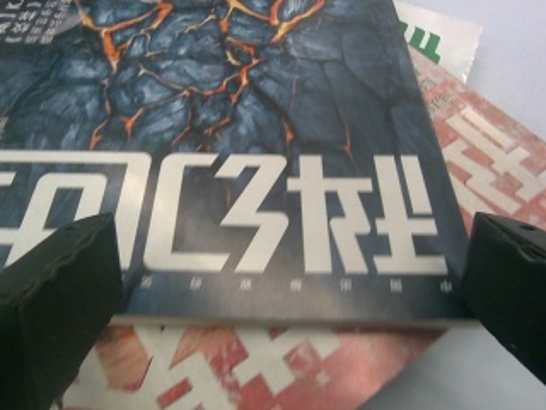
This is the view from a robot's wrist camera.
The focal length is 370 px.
Please report the distance between the lens and the point at x=394, y=332.
A. 4.0 inches
B. 2.5 inches
A
The point at x=290, y=269 or the red-and-white magazine at x=512, y=171: which one is nearer the camera?
A. the point at x=290, y=269
B. the red-and-white magazine at x=512, y=171
A
Any idea how far the red-and-white magazine at x=512, y=171 is from the point at x=394, y=332?
A. 1.0 inches
B. 1.7 inches
C. 3.0 inches
C
